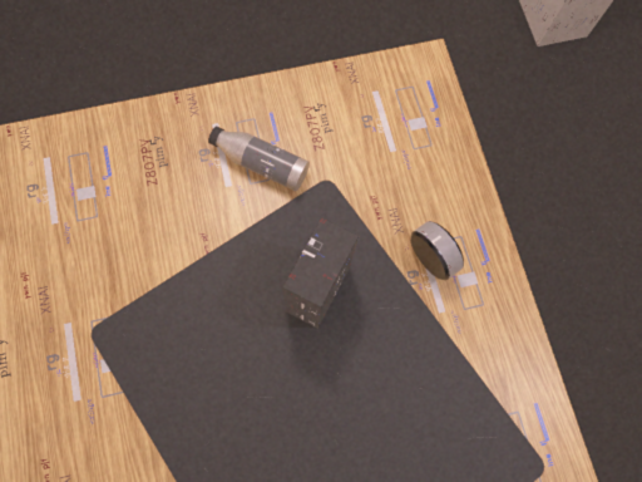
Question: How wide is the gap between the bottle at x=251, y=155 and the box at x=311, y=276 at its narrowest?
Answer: About 97 millimeters.

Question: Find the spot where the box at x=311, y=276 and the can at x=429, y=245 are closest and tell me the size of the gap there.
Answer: About 94 millimeters.

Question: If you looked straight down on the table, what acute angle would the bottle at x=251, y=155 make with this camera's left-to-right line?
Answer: About 26 deg.

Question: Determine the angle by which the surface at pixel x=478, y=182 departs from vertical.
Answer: About 90 deg.

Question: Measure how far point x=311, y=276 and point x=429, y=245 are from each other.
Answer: About 194 millimeters.

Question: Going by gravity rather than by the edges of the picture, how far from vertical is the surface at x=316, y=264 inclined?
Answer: About 90 deg.

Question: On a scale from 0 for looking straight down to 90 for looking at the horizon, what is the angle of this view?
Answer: About 17 deg.

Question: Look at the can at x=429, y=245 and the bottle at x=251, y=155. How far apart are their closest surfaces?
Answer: About 184 millimeters.

